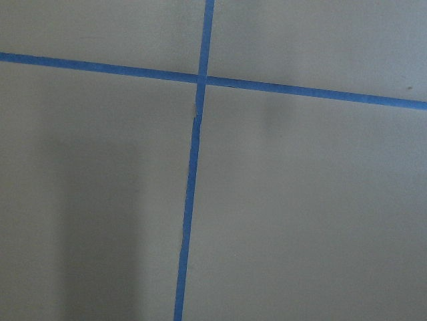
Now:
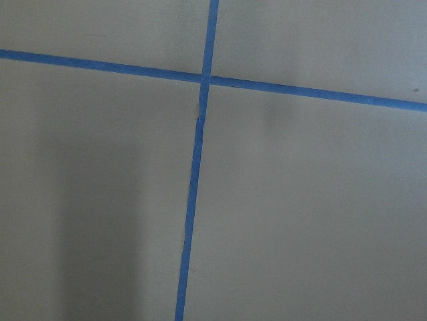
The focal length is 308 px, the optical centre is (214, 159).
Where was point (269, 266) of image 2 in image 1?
[267, 263]
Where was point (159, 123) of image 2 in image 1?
[156, 123]
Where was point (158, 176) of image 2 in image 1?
[156, 176]
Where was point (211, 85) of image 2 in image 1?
[207, 86]
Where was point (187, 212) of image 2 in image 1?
[185, 211]
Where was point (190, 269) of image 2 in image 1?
[188, 267]
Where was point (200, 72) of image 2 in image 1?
[196, 73]
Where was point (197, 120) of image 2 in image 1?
[194, 119]
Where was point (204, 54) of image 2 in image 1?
[200, 55]
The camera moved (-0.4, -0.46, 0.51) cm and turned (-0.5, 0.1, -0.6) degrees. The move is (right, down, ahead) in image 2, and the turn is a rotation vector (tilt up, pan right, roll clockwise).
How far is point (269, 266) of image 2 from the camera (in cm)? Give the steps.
Same point in image 1: (267, 263)
Lens distortion: small
Corrected for the turn = (267, 263) rotated by (0.5, -0.1, 0.6) degrees = (265, 261)
Parallax in y = 261 - 266 = -5 px, too small to triangulate
Depth ≈ 37.0 cm
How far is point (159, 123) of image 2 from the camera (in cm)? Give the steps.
Same point in image 1: (156, 123)
Lens distortion: small
Corrected for the turn = (156, 123) rotated by (0.5, -0.1, 0.6) degrees = (156, 120)
Parallax in x = 156 - 159 = -3 px, too small to triangulate
Depth ≈ 35.3 cm
